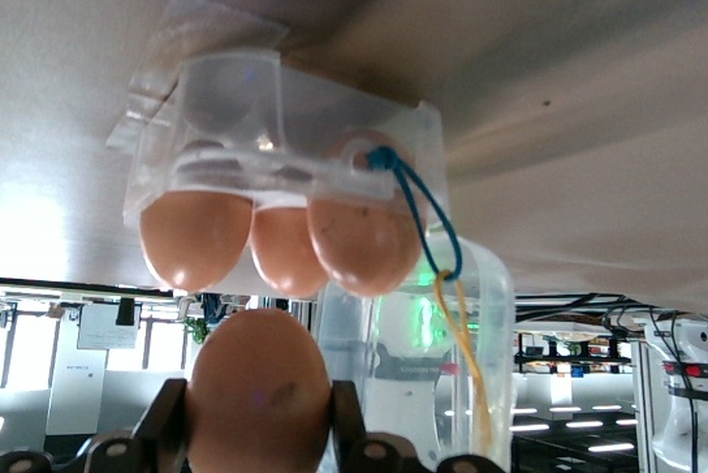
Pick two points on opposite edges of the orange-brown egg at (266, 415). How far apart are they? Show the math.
True span ≈ 4.0 cm
Edges: (186, 415), (328, 415)
Apparent span = 328 - 186 = 142 px
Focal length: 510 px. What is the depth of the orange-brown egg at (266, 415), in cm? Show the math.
Distance from the camera = focal length * true span / apparent span = 510 * 4.0 / 142 = 14.4 cm
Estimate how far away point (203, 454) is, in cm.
13.5
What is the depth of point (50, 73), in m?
0.16
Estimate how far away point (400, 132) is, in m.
0.16
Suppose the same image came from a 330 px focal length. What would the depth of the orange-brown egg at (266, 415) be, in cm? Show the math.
Distance from the camera = focal length * true span / apparent span = 330 * 4.0 / 142 = 9.3 cm
